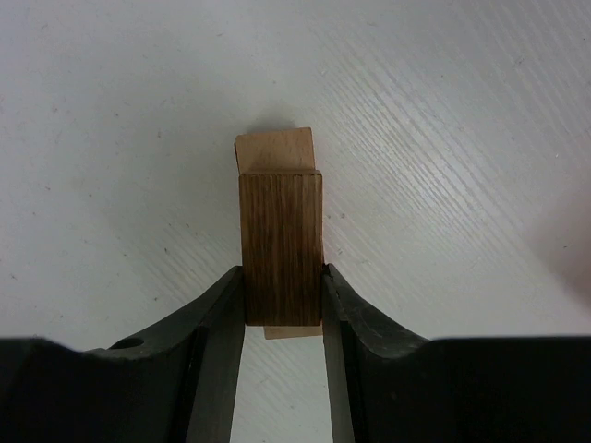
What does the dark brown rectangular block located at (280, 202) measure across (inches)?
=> 1.2
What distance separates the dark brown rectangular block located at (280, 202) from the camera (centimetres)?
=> 13.1
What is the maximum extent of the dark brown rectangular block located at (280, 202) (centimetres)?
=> 5.8
